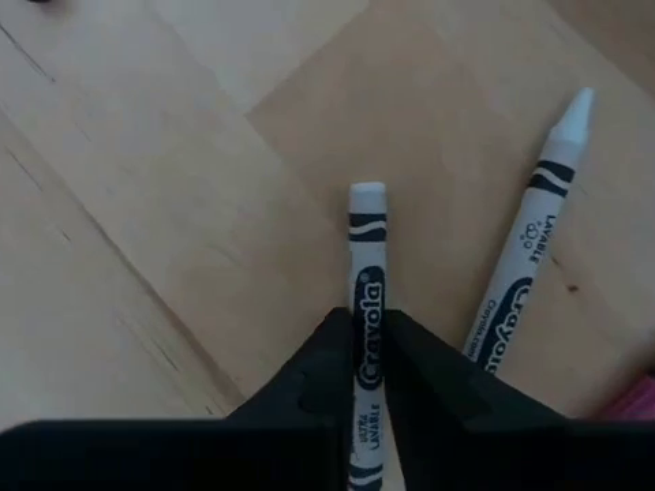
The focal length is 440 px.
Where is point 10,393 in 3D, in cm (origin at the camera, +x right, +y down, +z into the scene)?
(-8.1, 3.8, 11.2)

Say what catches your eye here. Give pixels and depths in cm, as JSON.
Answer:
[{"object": "pale grey crayon", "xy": [365, 273], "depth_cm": 9.8}]

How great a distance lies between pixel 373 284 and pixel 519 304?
32 mm

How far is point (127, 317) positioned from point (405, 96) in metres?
0.083

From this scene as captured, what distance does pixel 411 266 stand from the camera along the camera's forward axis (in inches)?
4.02

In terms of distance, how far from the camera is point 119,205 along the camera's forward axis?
0.345 feet

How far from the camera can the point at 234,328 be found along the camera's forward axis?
10.6 centimetres

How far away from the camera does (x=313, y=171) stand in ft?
0.333

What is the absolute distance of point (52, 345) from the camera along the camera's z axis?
0.360ft

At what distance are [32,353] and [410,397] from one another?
0.308 ft

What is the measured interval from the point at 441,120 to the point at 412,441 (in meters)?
0.066

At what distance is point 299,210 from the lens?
0.336 feet

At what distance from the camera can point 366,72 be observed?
99 millimetres

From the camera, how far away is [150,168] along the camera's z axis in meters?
0.104

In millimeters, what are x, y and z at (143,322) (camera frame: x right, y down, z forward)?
(-44, 19, 107)
